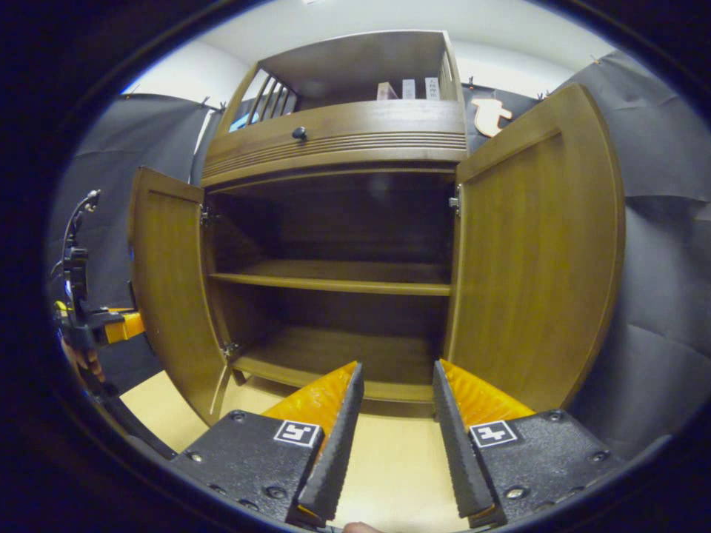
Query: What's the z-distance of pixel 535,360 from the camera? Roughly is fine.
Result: 10cm.
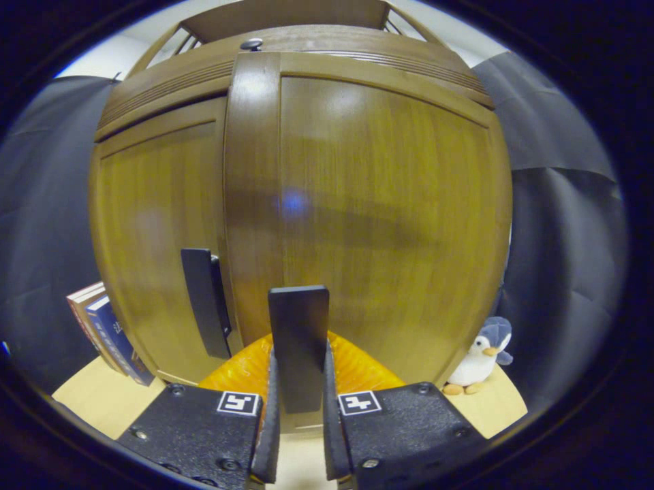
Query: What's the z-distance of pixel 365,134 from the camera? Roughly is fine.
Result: 16cm.
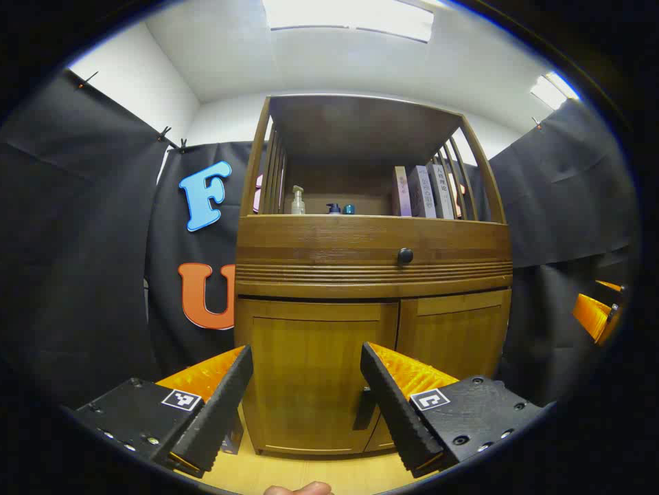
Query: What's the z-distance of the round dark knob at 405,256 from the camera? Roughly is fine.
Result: 33cm.
